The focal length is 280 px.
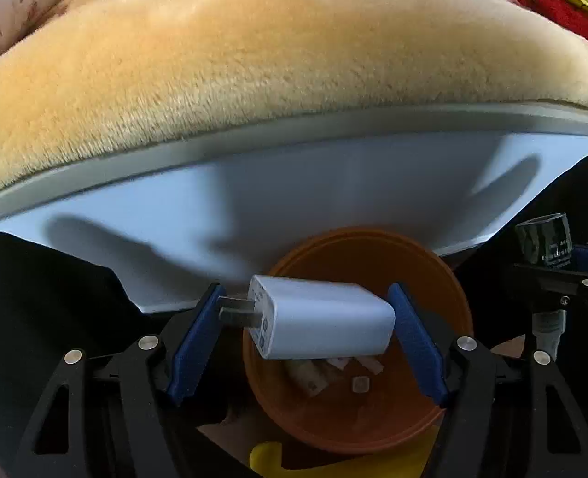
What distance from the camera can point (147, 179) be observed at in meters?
0.17

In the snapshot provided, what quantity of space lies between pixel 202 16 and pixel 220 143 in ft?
0.21

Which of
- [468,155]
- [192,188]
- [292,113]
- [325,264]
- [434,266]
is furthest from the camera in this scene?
[325,264]

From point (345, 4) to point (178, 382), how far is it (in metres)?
0.15

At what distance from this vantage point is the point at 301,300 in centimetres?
9.5

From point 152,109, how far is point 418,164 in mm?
206

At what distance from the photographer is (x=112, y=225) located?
8.38 inches

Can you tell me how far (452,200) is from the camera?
29.8cm

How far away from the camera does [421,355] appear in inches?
3.08

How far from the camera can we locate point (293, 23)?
0.09 meters

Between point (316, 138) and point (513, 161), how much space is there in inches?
10.17

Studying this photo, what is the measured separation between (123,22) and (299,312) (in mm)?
148

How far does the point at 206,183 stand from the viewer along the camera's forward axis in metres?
0.19

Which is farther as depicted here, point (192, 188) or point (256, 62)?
point (192, 188)

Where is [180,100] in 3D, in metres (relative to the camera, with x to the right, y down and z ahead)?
(-0.048, -0.056, 0.100)

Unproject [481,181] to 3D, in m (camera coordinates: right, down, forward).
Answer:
(0.215, -0.063, 0.270)

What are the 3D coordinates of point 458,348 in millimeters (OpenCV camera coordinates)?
(47, 33, 68)

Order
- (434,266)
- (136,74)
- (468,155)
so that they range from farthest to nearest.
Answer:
(434,266) → (468,155) → (136,74)

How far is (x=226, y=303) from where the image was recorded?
0.11 m

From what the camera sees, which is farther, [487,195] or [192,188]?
[487,195]

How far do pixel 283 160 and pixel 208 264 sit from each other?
183 millimetres

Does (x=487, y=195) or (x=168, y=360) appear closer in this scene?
(x=168, y=360)

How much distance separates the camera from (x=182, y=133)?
0.12 m
